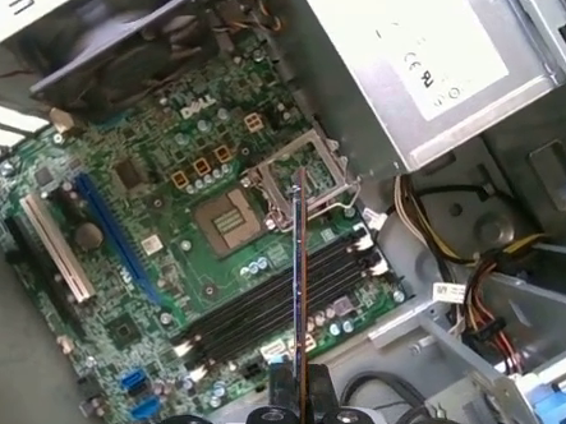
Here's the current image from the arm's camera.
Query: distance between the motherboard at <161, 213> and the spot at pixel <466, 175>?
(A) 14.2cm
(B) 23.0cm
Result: (B) 23.0cm
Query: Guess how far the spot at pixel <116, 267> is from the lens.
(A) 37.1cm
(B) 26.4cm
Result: (A) 37.1cm
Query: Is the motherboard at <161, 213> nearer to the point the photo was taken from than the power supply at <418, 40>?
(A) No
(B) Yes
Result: (A) No
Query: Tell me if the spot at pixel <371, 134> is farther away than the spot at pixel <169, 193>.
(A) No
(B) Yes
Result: (A) No
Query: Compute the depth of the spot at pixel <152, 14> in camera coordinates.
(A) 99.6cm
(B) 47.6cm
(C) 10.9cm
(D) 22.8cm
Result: (D) 22.8cm
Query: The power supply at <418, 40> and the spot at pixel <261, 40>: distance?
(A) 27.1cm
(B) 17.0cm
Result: (B) 17.0cm
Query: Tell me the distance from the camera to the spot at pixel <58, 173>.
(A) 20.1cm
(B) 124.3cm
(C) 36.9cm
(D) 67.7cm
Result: (C) 36.9cm
